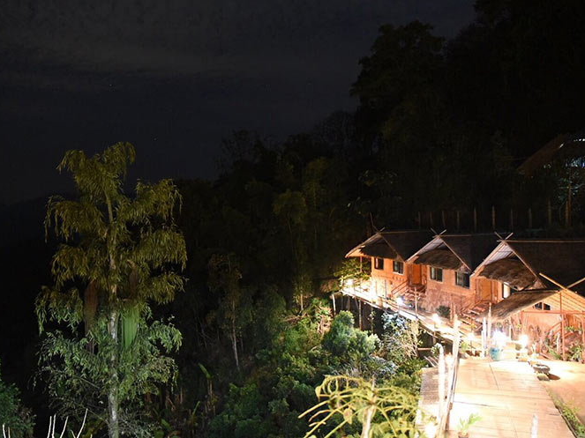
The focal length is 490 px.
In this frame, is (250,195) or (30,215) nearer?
(250,195)

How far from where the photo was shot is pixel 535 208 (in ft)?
61.6

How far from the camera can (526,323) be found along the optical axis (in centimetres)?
1230

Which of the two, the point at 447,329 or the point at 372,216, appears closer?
the point at 447,329

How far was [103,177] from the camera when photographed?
832 centimetres

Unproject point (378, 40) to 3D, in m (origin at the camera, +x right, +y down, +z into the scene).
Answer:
(4.45, -9.25, 25.25)

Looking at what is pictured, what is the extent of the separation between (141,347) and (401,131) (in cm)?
1879

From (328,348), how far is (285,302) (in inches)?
174

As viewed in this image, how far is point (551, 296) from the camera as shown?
11063 mm

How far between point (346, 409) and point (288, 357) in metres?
13.9

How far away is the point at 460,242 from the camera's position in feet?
50.9

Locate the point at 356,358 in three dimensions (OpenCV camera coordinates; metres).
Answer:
(1.91, 4.14, 14.45)

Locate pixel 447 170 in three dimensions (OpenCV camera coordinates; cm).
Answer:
(714, -223, 2232)

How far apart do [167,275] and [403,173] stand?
54.9 ft

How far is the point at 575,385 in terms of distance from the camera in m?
9.13

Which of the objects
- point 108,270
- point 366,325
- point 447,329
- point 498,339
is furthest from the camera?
point 366,325

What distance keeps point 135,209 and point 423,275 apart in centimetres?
1350

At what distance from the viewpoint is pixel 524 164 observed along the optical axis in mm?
20619

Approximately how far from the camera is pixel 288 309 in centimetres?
2111

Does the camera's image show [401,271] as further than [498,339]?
Yes

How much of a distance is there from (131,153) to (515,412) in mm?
7395

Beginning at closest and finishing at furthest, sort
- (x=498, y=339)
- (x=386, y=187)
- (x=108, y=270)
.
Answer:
(x=108, y=270) → (x=498, y=339) → (x=386, y=187)

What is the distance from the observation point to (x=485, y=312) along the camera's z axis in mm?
12551
